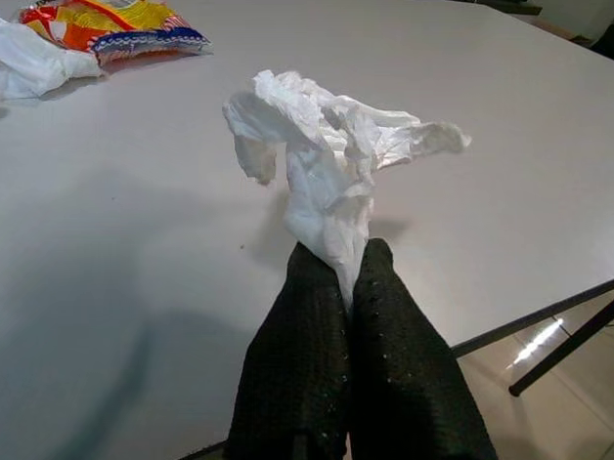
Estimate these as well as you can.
- point [158, 292] distance from viewpoint: 6.8 inches
- point [259, 355] distance from viewpoint: 2.5 inches
- point [18, 178] distance from viewpoint: 8.0 inches
